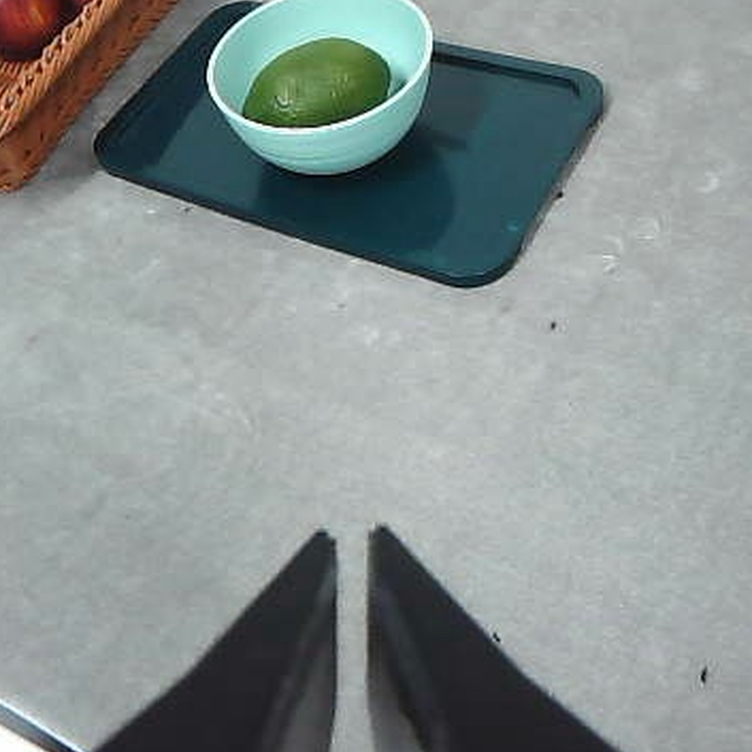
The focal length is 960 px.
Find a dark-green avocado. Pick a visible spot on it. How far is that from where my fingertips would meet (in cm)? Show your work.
Where the fingertips would meet: pixel (354, 561), depth: about 12.3 cm
Dark-green avocado: pixel (320, 79), depth: about 50.1 cm
Ahead = object depth - fingertip depth = 50.1 - 12.3 = 37.8 cm
Right of the fingertips: about -1.5 cm
Down from the fingertips: about -16.1 cm
Straight-line distance = sqrt(ahead^2 + right^2 + down^2) = sqrt(37.8^2 + (-1.5)^2 + (-16.1)^2) = 41.1 cm
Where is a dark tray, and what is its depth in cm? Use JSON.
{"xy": [501, 167], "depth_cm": 51.2}
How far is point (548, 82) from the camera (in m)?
0.545
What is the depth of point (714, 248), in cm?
46.2
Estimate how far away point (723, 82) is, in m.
0.528
